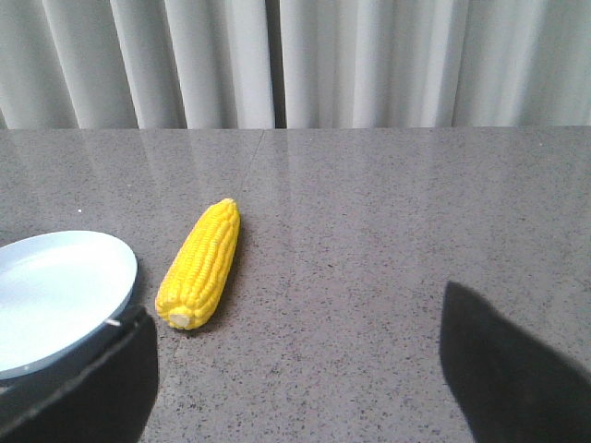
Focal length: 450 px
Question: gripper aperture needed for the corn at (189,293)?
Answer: About 50mm.

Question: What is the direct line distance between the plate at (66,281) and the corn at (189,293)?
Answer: Roughly 157mm in a straight line.

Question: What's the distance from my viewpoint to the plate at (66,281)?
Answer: Depth: 450mm.

